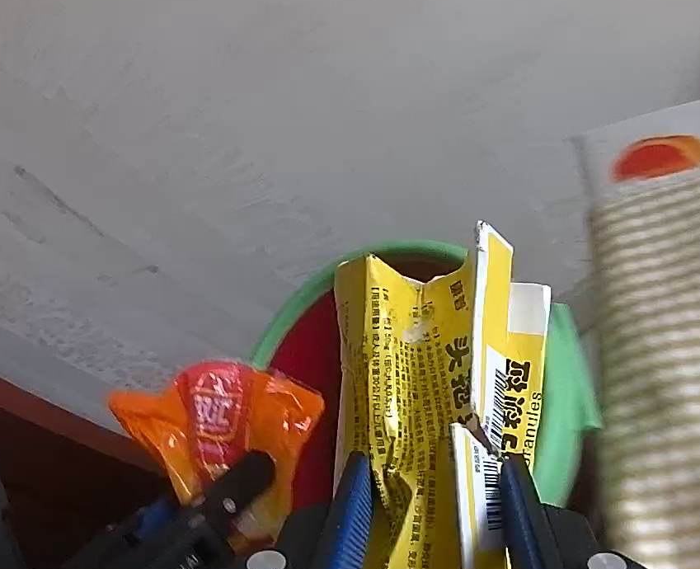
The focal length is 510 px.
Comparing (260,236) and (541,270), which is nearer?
(260,236)

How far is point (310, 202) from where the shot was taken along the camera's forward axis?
49.1 cm

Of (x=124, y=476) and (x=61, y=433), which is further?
(x=124, y=476)

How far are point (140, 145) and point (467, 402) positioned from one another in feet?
1.314

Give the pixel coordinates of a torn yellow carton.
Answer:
(428,417)

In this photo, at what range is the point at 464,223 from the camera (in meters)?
0.545

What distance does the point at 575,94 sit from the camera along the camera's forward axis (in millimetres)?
462

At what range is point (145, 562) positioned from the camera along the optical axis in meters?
0.135

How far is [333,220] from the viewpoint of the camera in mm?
511

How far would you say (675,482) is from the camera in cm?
16.8

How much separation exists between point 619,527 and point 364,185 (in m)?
0.388

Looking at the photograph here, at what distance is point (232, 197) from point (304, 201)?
0.071 m

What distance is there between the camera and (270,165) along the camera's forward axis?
0.456 m

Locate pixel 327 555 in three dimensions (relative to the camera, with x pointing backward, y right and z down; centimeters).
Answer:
(-7.5, -0.5, 4.4)

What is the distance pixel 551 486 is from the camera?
19.3 cm

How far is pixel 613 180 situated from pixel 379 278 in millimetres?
230

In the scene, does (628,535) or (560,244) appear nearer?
(628,535)

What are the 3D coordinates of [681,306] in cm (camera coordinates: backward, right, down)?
(-21.0, 16.1, 0.7)
